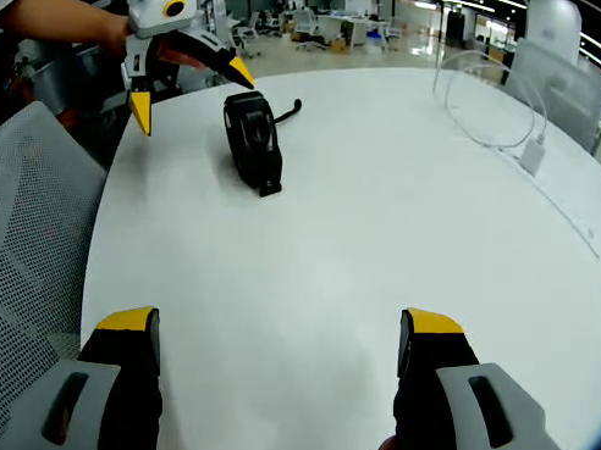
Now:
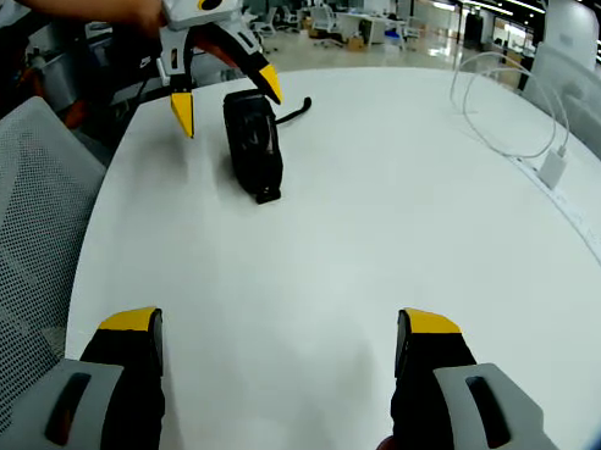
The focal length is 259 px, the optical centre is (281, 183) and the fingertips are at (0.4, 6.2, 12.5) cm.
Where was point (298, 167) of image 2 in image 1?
[294, 164]
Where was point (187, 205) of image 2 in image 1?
[189, 203]
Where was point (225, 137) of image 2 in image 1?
[225, 136]
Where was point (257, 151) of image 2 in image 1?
[257, 149]
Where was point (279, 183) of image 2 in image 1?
[279, 177]
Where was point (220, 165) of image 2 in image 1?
[220, 163]
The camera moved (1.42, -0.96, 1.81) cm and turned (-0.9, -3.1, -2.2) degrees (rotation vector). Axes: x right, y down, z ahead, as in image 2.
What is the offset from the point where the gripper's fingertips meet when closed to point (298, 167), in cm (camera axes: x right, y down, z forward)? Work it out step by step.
Same point in image 1: (294, 164)
Lens distortion: small
Without the rotation = (294, 164) rotated by (0.9, 3.1, 2.2) degrees = (309, 161)
Disparity in x = 309 − 298 = 11 px
Pixels from centre = 309 − 281 = 28 px
Depth = (focal length × move right − pixels from centre × move ahead) ÷ disparity = (259 × 1.42 − 28 × 1.81) ÷ 11 = (367.78 − 50.68) ÷ 11 = 317.1 ÷ 11 = 28.8 cm
Right of the camera = (x − centre x) × depth ÷ focal length = (298 − 281) × 28.8 ÷ 259 = 1.9 cm
Down from the camera = (y − centre y) × depth ÷ focal length = (167 − 183) × 28.8 ÷ 259 = -1.8 cm
Offset = (right, down, depth) − fingertips = (1.9, -1.8, 28.8) − (0.4, 6.2, 12.5) = (1.5, -8.0, 16.3) cm
Between the fingers? no
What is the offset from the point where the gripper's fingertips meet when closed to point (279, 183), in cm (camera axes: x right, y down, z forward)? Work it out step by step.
Same point in image 1: (279, 177)
Lens distortion: small
Without the rotation = (279, 177) rotated by (0.9, 3.1, 2.2) degrees = (293, 173)
Disparity in x = 293 − 279 = 14 px
Pixels from centre = 293 − 281 = 12 px
Depth = (focal length × move right − pixels from centre × move ahead) ÷ disparity = (259 × 1.42 − 12 × 1.81) ÷ 14 = (367.78 − 21.72) ÷ 14 = 346.06 ÷ 14 = 24.7 cm
Right of the camera = (x − centre x) × depth ÷ focal length = (279 − 281) × 24.7 ÷ 259 = -0.2 cm
Down from the camera = (y − centre y) × depth ÷ focal length = (183 − 183) × 24.7 ÷ 259 = 0.0 cm
Offset = (right, down, depth) − fingertips = (-0.2, 0.0, 24.7) − (0.4, 6.2, 12.5) = (-0.6, -6.2, 12.2) cm
Between the fingers? no
